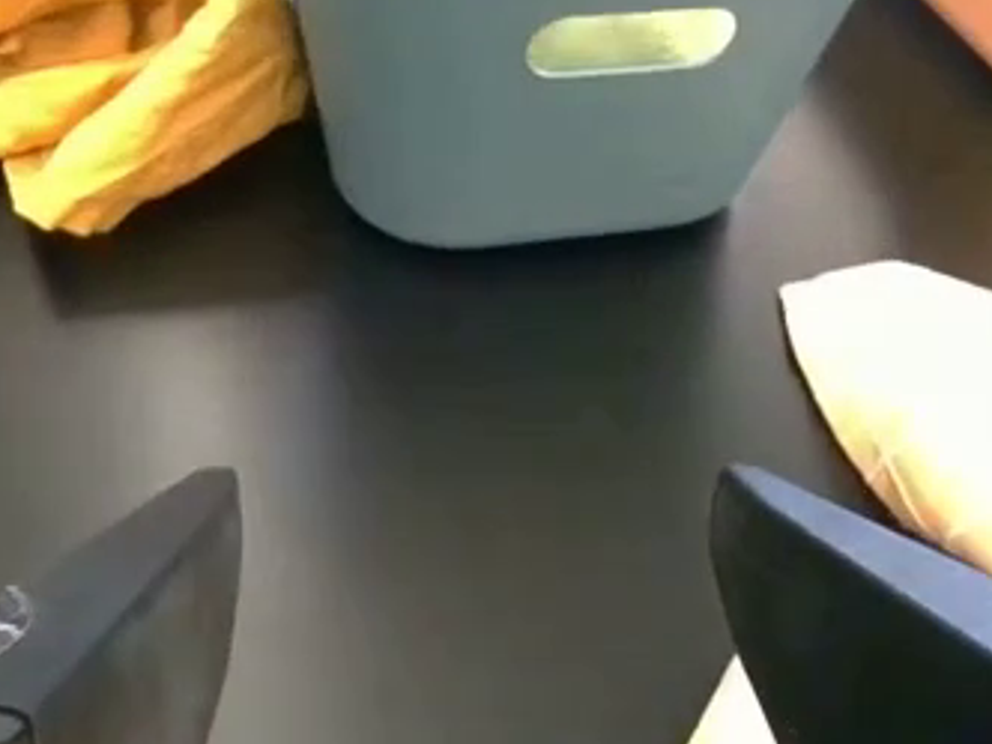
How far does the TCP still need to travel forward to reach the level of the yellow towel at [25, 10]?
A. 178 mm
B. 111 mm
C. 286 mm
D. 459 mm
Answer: C.
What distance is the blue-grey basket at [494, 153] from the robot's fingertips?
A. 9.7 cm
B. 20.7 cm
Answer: B.
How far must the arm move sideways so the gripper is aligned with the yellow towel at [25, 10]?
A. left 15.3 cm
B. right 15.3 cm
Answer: A.
